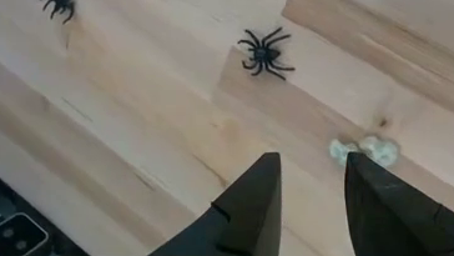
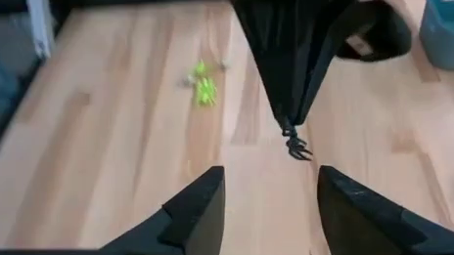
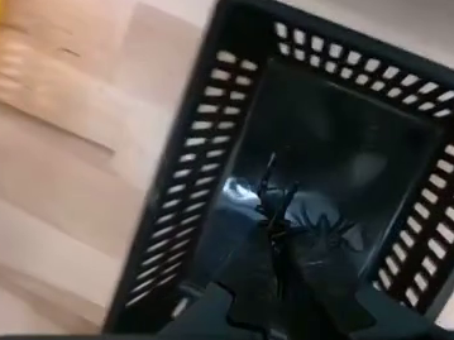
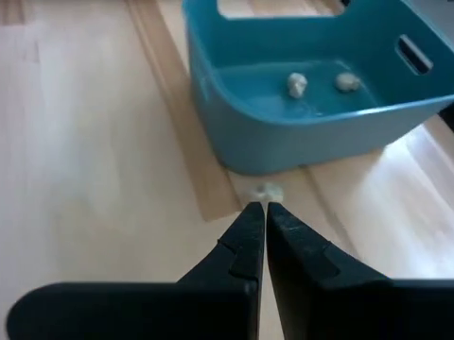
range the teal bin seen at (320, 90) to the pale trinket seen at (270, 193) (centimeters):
9.8
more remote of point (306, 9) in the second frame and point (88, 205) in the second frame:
point (88, 205) in the second frame
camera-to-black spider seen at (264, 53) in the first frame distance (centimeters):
21.9
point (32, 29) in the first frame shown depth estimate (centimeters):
32.4
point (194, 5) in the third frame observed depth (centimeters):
19.5
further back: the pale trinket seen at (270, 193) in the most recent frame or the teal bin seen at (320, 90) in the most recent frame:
teal bin
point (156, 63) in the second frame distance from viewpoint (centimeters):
45.2
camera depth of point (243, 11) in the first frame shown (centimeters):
21.7
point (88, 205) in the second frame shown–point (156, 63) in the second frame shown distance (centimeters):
21.1
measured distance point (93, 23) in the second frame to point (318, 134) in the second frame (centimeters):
40.8
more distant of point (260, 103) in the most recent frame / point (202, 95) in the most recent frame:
point (260, 103) in the most recent frame
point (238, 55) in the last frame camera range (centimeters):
21.5
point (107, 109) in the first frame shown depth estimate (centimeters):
31.3
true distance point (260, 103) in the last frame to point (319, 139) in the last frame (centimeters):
6.3
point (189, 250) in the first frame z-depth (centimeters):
6.2
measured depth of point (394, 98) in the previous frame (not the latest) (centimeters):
16.9
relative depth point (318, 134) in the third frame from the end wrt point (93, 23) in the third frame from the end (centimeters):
-18.6
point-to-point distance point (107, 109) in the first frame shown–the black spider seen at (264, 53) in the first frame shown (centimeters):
14.4
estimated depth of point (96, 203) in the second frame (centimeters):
33.9
